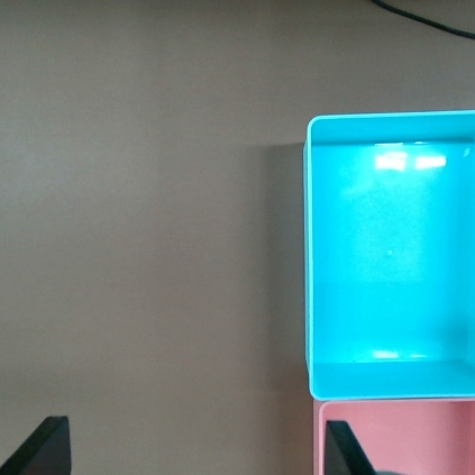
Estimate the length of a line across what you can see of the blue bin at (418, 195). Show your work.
Actual size ≈ 31.7 cm
Edges: (417, 112), (421, 396)
Size in pixels = √((421 − 417)² + (396 − 112)²) = 284 px
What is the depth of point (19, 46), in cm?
56.4
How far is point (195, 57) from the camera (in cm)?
55.7
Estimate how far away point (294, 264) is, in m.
0.581
